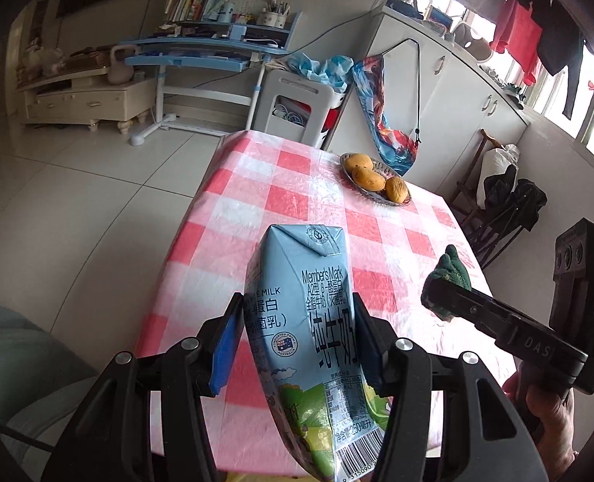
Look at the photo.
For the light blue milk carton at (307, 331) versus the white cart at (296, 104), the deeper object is the white cart.
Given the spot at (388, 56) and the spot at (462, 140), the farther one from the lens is the spot at (462, 140).
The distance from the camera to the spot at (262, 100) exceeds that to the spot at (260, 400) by 91.5 cm.
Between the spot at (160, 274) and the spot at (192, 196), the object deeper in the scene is the spot at (192, 196).
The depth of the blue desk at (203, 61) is 65.6 cm.
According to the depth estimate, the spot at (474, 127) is 100.4 cm from the camera.
